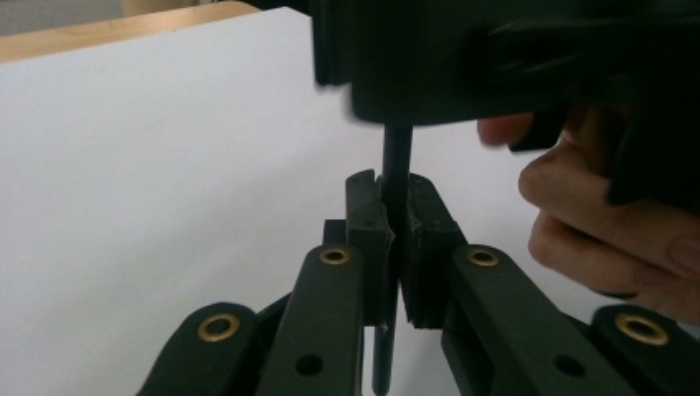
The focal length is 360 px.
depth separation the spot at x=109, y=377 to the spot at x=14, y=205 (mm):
50
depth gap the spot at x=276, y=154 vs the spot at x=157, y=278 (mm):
95
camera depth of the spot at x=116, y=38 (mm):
406
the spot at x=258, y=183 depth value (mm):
254
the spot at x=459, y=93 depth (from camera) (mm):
61
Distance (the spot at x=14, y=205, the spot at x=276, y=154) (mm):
159
